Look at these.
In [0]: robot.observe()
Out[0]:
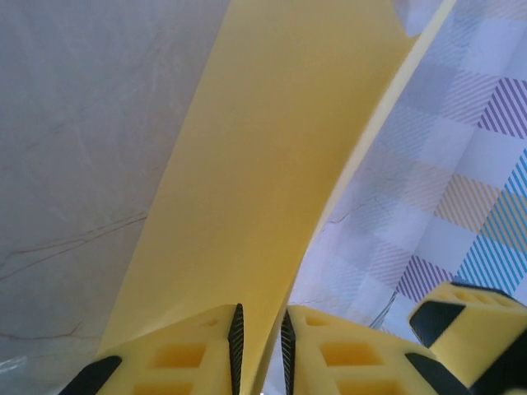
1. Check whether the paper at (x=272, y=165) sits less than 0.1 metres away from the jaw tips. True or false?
true
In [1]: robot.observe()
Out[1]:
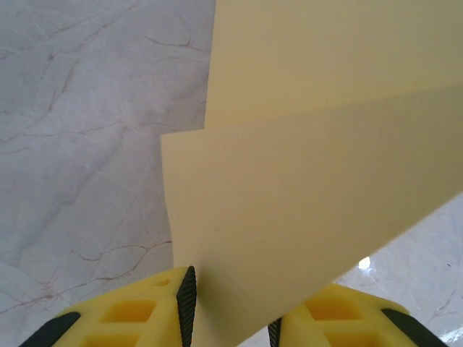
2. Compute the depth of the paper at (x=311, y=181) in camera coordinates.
0.071 metres
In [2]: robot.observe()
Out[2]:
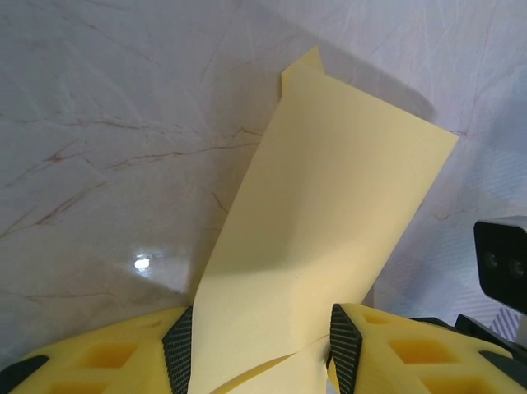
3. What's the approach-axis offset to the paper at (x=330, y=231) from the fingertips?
0.031 metres
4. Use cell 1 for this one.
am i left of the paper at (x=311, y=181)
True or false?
true
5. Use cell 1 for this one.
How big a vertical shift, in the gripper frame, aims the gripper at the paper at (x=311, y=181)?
up by 0.040 metres
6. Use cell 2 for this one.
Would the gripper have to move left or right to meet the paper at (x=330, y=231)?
right
